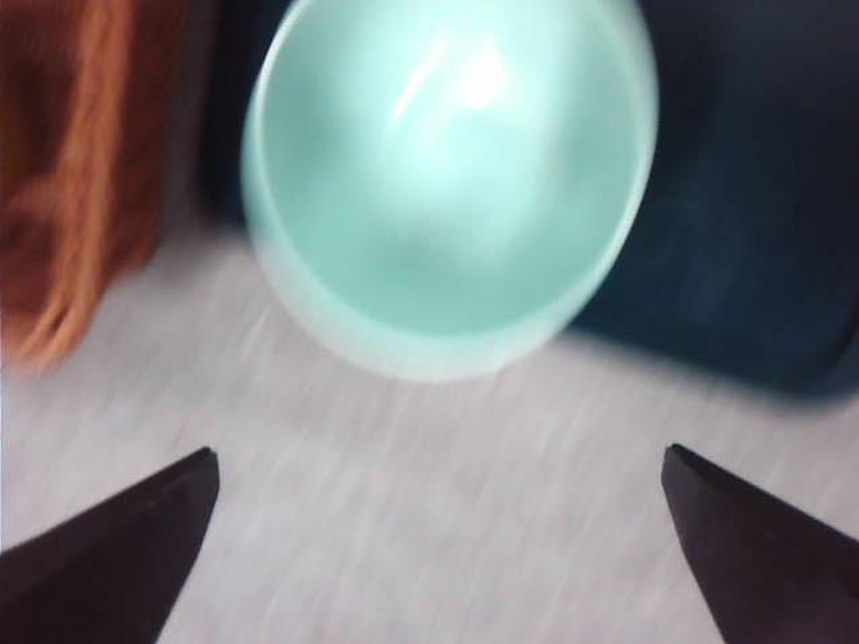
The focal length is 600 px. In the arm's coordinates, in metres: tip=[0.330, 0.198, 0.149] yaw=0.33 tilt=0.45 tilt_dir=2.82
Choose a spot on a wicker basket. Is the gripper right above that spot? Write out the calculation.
Wicker basket: at (87, 66)
Where the gripper would land: (550, 368)
Offset right in the image ≈ -0.143 m
Offset up in the image ≈ 0.104 m
Image right, in the arm's axes = (cos(yaw), sin(yaw)) = (cos(0.33), sin(0.33)) = (0.946, 0.324)
Image up, in the arm's axes = (-sin(yaw), cos(yaw)) = (-0.324, 0.946)
Move = offset right × image right + offset up × image up = -0.143 × (0.946, 0.324) + 0.104 × (-0.324, 0.946) = (-0.169, 0.052) m
New position = tip + move = (0.330, 0.198) + (-0.169, 0.052) = (0.161, 0.250) m
Length of the move = √((-0.169)² + 0.052²) = 0.177 m
Lined up (within 0.02 m)? 0.177 ≥ 0.02, so no
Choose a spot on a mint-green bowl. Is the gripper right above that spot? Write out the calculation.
Mint-green bowl: at (448, 153)
Where the gripper would land: (550, 368)
Offset right in the image ≈ -0.038 m
Offset up in the image ≈ 0.081 m
Image right, in the arm's axes = (cos(yaw), sin(yaw)) = (cos(0.33), sin(0.33)) = (0.946, 0.324)
Image up, in the arm's axes = (-sin(yaw), cos(yaw)) = (-0.324, 0.946)
Move = offset right × image right + offset up × image up = -0.038 × (0.946, 0.324) + 0.081 × (-0.324, 0.946) = (-0.062, 0.064) m
New position = tip + move = (0.330, 0.198) + (-0.062, 0.064) = (0.268, 0.262) m
Length of the move = √((-0.062)² + 0.064²) = 0.089 m
Lined up (within 0.02 m)? 0.089 ≥ 0.02, so no
